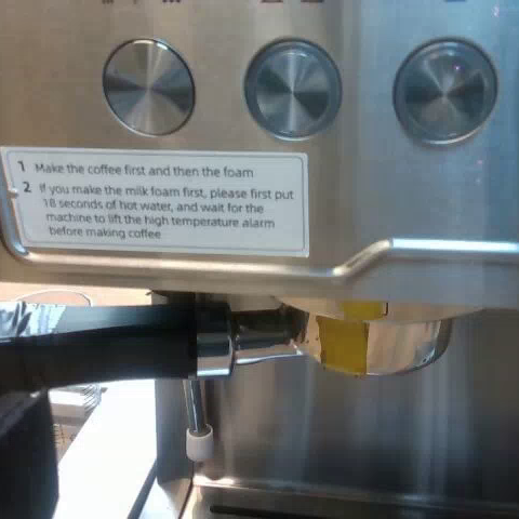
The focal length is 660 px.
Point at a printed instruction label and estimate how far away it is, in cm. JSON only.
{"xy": [201, 202], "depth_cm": 15.2}
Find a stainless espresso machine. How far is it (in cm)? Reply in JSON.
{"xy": [378, 177], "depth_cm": 14.4}
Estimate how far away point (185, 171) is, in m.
0.149
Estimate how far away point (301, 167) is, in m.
0.145
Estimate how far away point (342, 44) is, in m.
0.133
